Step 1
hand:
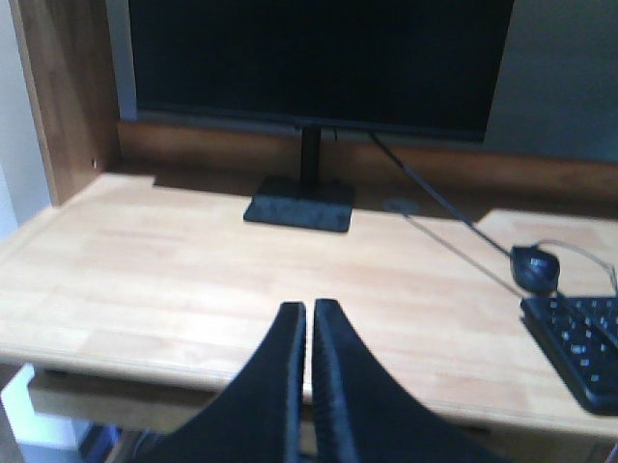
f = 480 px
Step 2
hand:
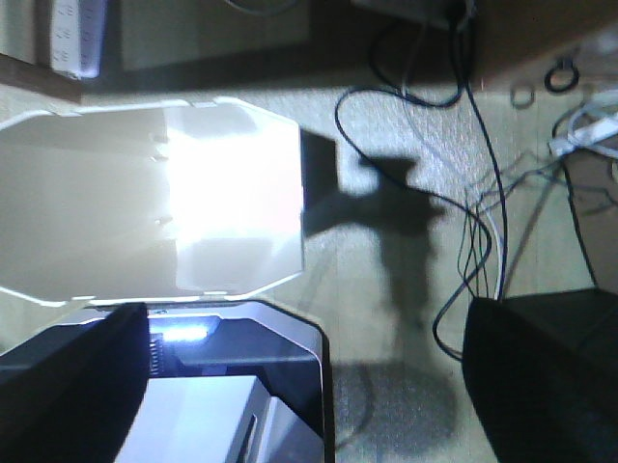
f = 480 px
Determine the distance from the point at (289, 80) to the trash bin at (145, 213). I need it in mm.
345
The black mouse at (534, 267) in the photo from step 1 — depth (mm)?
655
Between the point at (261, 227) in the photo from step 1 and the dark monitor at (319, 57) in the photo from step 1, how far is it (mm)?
274
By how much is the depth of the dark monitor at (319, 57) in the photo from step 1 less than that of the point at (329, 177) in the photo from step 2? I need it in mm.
185
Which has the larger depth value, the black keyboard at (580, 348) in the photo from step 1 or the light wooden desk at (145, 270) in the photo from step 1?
light wooden desk
